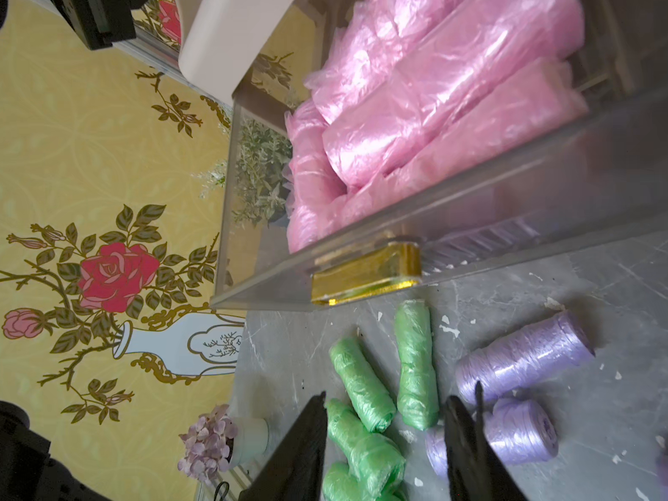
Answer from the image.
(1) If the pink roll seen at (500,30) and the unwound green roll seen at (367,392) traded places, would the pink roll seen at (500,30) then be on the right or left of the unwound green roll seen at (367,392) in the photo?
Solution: left
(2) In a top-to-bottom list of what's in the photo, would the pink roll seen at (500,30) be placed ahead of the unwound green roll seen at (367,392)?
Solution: yes
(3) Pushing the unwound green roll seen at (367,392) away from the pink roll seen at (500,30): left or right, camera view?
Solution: left
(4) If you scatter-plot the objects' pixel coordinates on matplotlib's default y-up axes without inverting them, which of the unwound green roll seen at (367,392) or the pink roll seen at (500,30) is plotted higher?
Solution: the unwound green roll
